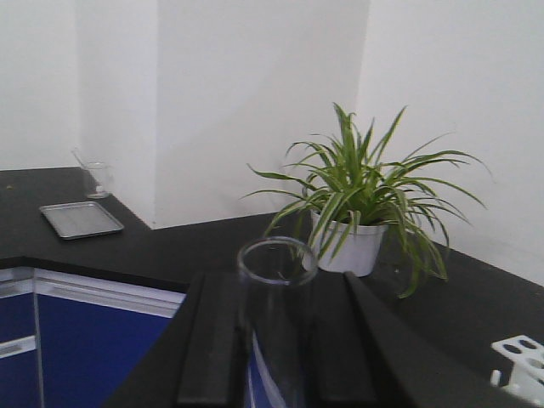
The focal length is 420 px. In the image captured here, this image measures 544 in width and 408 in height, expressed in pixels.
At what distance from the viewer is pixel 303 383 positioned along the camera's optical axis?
3.47 inches

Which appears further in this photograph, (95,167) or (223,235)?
(95,167)

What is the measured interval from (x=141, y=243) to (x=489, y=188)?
0.888 metres

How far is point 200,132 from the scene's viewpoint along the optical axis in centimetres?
108.5

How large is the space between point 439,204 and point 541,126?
32.1 centimetres

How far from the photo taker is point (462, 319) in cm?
82.1

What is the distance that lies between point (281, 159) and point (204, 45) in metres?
0.411

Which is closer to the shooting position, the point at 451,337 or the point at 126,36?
the point at 451,337

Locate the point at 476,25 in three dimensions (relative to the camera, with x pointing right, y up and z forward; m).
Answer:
(0.524, 0.428, 1.083)

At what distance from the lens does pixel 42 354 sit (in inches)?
38.51

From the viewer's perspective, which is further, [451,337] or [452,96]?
[452,96]

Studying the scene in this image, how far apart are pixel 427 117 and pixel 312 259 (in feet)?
4.017

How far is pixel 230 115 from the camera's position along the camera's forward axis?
1.128 m

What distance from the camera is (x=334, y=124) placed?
4.533 ft

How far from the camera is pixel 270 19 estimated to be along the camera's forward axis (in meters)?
1.125

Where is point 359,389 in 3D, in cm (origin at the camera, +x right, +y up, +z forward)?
(1.6, -3.5, 7.6)

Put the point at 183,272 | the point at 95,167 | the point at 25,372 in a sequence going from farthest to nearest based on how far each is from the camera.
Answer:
the point at 95,167 → the point at 25,372 → the point at 183,272

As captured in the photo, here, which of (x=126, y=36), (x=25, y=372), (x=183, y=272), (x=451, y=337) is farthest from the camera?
(x=126, y=36)

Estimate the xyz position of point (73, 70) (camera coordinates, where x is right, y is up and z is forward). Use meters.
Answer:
(-0.709, 0.434, 1.508)

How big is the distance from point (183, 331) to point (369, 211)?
2.746ft

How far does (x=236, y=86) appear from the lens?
1.115 m

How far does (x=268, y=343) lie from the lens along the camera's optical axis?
9.3 cm

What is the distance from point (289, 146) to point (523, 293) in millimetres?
715
